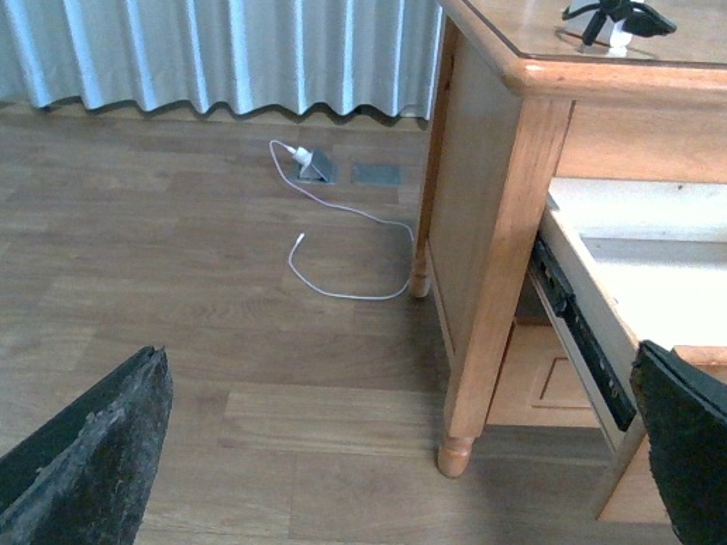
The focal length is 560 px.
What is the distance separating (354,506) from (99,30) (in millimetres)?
1503

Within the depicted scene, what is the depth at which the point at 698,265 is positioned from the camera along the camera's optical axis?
0.561 metres

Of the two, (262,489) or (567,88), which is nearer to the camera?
(567,88)

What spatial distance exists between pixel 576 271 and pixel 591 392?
0.294 feet

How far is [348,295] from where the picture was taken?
1.022 metres

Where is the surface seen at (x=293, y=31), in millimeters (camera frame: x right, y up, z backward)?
(-199, 687, -1572)

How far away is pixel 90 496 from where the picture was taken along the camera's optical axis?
7.5 cm

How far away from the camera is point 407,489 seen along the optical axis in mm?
696

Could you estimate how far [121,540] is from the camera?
0.280ft

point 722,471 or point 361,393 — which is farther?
point 361,393

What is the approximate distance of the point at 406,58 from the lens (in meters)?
1.667

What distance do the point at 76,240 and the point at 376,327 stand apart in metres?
0.645

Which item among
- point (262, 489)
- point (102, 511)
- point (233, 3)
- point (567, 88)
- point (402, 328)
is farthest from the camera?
point (233, 3)

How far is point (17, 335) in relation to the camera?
87.7 centimetres

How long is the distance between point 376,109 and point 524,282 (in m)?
1.388

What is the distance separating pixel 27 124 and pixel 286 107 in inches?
30.44

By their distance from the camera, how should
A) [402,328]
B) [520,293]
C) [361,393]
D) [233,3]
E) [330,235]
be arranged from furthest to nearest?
1. [233,3]
2. [330,235]
3. [402,328]
4. [361,393]
5. [520,293]

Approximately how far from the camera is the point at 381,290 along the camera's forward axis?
3.394 feet

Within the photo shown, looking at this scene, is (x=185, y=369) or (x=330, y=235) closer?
(x=185, y=369)

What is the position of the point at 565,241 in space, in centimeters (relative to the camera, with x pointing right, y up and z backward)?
(15.9, 2.5, -45.0)

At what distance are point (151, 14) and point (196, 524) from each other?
1408 mm

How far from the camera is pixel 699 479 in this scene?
0.083 m

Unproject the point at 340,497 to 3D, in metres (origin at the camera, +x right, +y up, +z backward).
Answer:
(-0.029, -0.271, -0.682)
